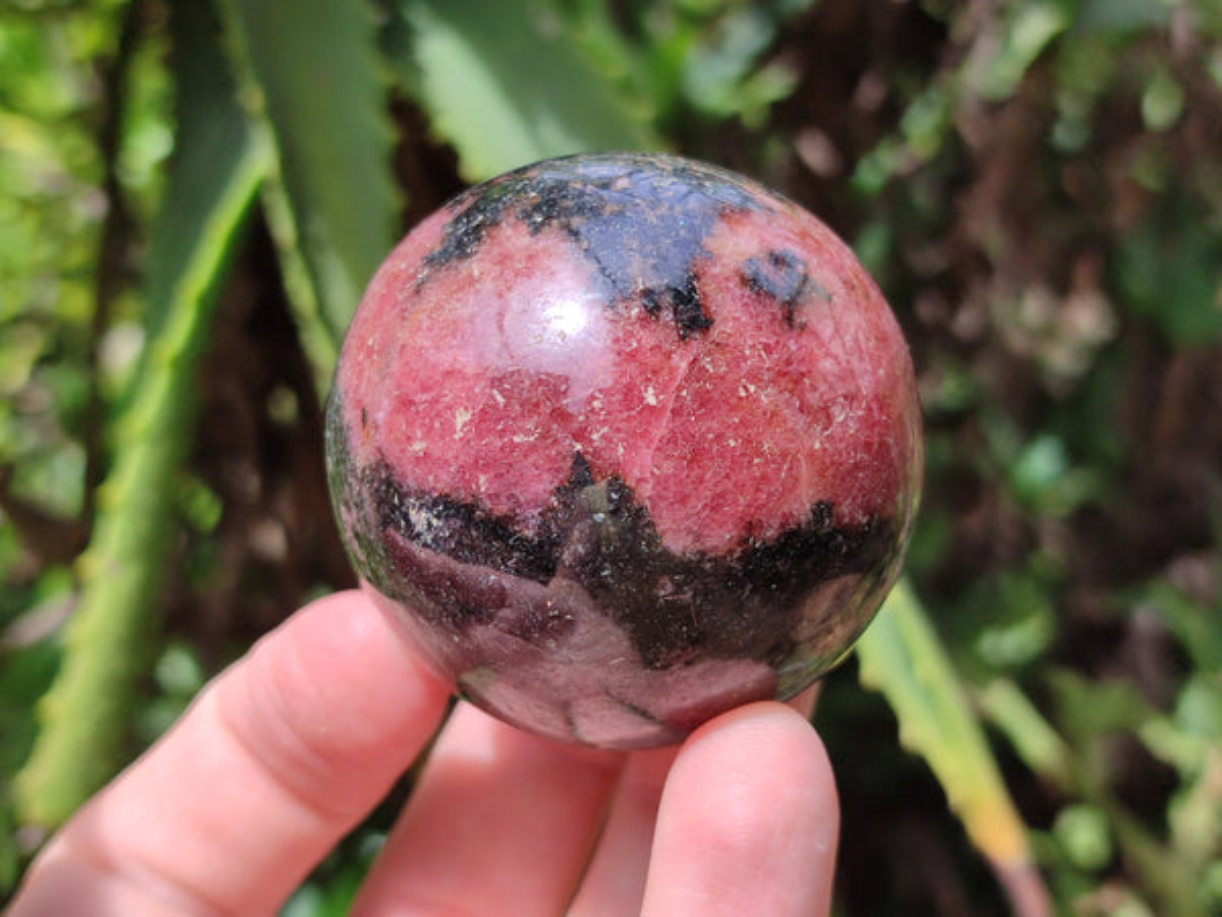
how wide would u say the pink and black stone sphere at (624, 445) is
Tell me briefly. Looks like 5.7cm.
